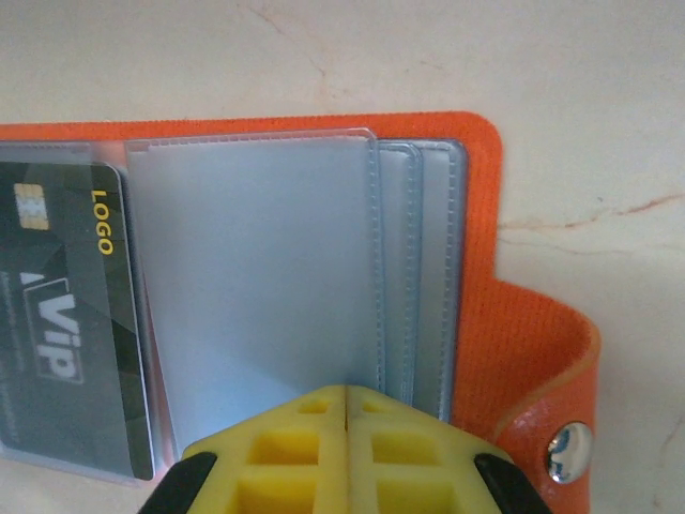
### What distance is pixel (597,150) from the camera at?
2.7 in

### Estimate the distance that separates pixel (625,31) and pixel (80,261).
4.7 in

### How far from pixel (132,275) is pixel (179,241)?
0.7 in

